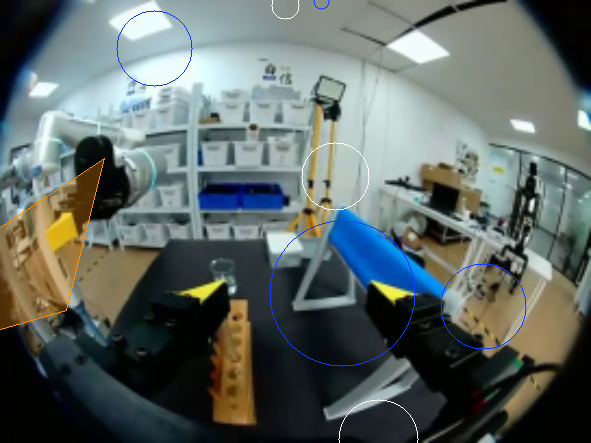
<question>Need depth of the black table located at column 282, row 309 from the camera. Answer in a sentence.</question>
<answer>The depth of the black table located at column 282, row 309 is 0.44 meters.</answer>
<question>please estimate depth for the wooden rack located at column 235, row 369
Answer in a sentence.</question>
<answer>The wooden rack located at column 235, row 369 is at a depth of 0.20 meters.</answer>
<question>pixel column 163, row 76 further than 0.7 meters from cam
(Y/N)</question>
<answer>Y.</answer>
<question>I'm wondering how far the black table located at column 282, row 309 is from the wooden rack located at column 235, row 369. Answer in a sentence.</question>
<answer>The straight-line distance between the wooden rack located at column 235, row 369 and the black table located at column 282, row 309 is 0.24 meters.</answer>
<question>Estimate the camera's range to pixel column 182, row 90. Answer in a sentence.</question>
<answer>Along the camera's viewing axis, pixel column 182, row 90 is 1.41 meters out.</answer>
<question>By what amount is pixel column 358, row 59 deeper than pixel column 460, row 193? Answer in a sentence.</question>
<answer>The camera's distance to pixel column 358, row 59 is greater than its distance to pixel column 460, row 193 by 0.59 meters.</answer>
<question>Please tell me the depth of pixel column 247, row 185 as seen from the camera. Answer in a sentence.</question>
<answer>Relative to the camera, pixel column 247, row 185 sits at a depth of 2.24 meters.</answer>
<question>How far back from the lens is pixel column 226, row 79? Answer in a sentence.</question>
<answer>In this image, the depth of pixel column 226, row 79 is roughly 1.83 meters.</answer>
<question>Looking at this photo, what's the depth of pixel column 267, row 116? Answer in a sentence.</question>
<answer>Pixel column 267, row 116 has a depth from the camera of 1.69 meters.</answer>
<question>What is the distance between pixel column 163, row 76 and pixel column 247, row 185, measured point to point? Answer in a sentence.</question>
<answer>A straight line from pixel column 163, row 76 to pixel column 247, row 185 would be 1.98 meters long.</answer>
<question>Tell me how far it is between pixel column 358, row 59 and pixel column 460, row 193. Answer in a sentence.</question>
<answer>The distance from pixel column 358, row 59 to pixel column 460, row 193 is 2.22 meters.</answer>
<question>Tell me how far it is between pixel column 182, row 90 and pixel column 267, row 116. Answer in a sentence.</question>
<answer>The real-world distance between pixel column 182, row 90 and pixel column 267, row 116 is approximately 0.98 meters.</answer>
